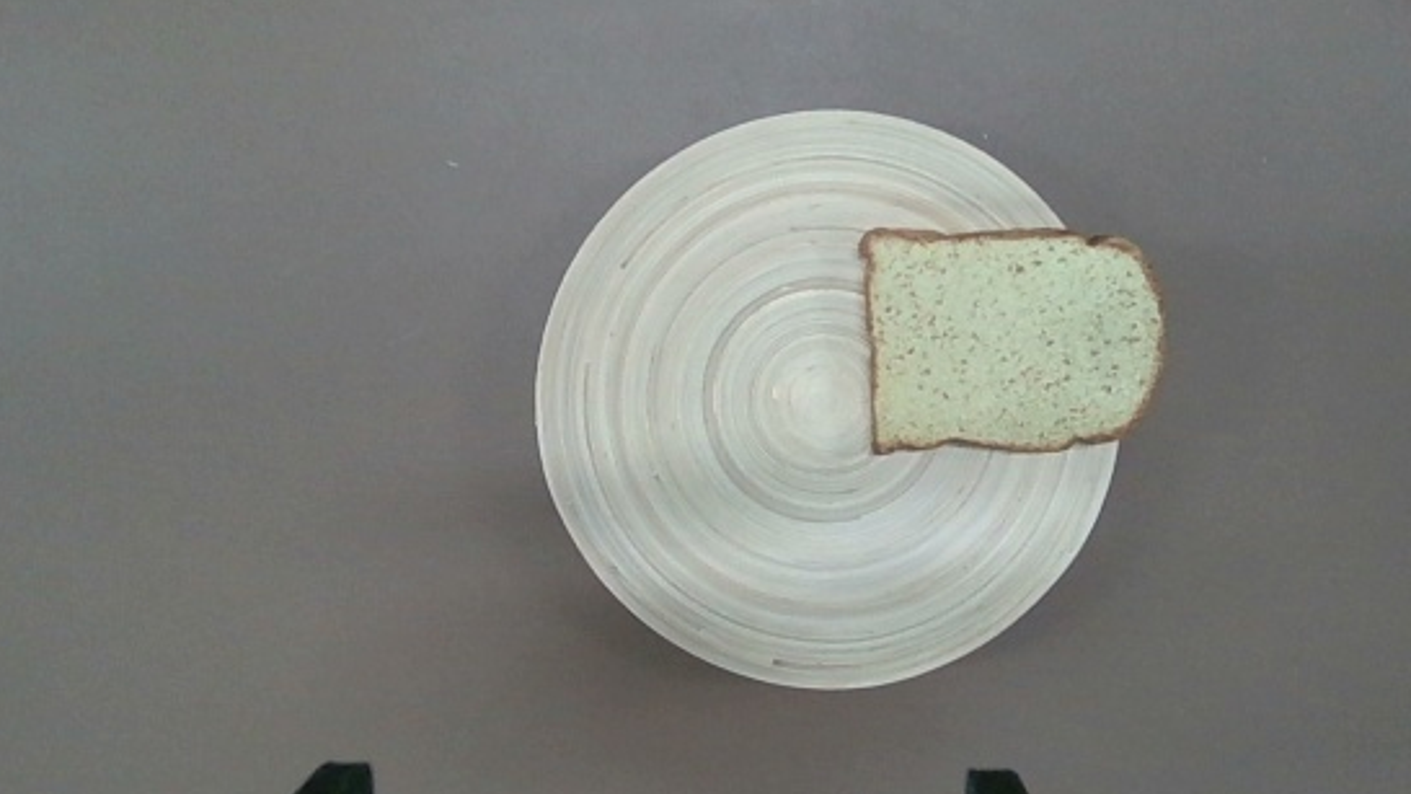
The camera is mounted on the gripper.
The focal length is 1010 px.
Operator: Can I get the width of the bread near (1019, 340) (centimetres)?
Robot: Approximately 13.8 cm.
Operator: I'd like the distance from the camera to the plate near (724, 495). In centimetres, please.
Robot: Approximately 54.6 cm.
